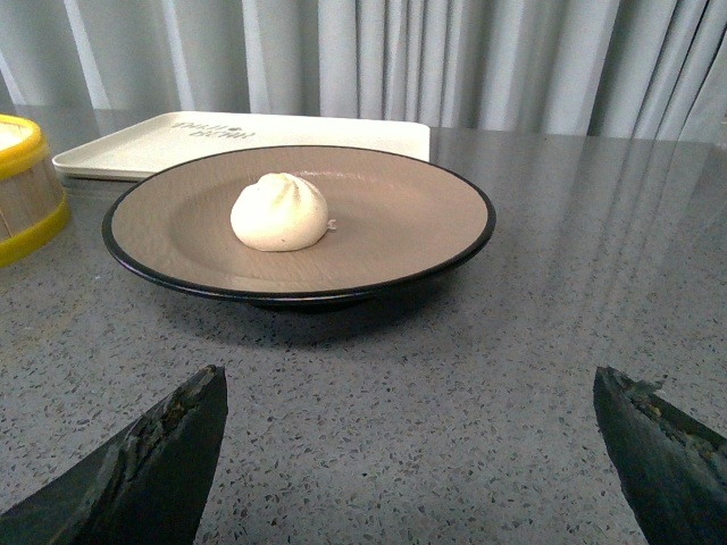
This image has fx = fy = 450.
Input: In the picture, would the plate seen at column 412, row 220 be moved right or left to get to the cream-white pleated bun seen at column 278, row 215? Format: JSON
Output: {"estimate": "left"}
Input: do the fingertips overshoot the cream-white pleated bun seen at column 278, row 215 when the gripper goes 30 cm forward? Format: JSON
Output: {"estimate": true}
